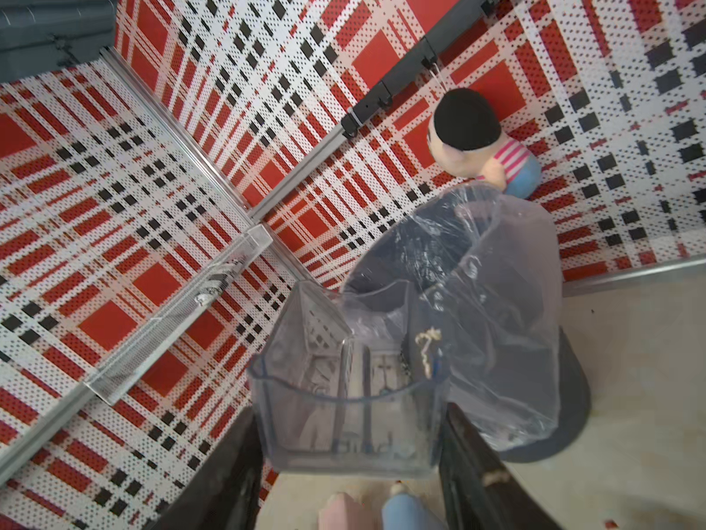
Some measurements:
Query: Quick check: how far is the point at (532,297) from the bagged trash bin at (508,294)? I need it in meters.
Result: Just about 0.030 m.
Query: Quick check: how far is the point at (96,266) from the point at (302,258)? I need it in meters.
Result: Just about 0.480 m.
Query: Quick check: how far is the point at (630,315) from the point at (124,349)? I need it in meters.
Result: Just about 0.858 m.
Query: Quick check: how far is the point at (457,367) from the point at (140,274)? I need it in meters.
Result: Just about 0.689 m.
Query: Estimate depth: the bagged trash bin at (508,294). I need it in meters.
Result: Close to 0.272 m.
Query: how far away is the point at (302,258) from the camera in this shot
I need it in meters.
Result: Estimated at 0.891 m.
